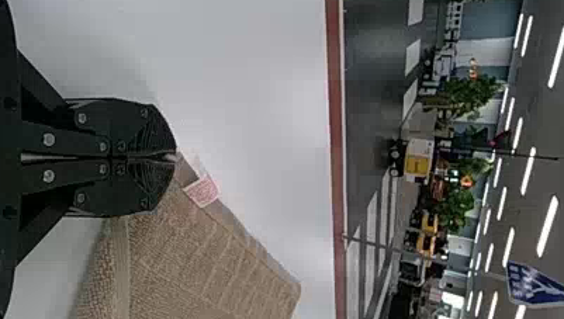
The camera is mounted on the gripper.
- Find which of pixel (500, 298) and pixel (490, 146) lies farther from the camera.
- Pixel (500, 298)
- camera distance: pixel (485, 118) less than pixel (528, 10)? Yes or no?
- No
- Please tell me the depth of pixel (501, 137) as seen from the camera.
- 5.58 m
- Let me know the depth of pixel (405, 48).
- 5.69 m
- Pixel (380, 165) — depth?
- 4.97 m
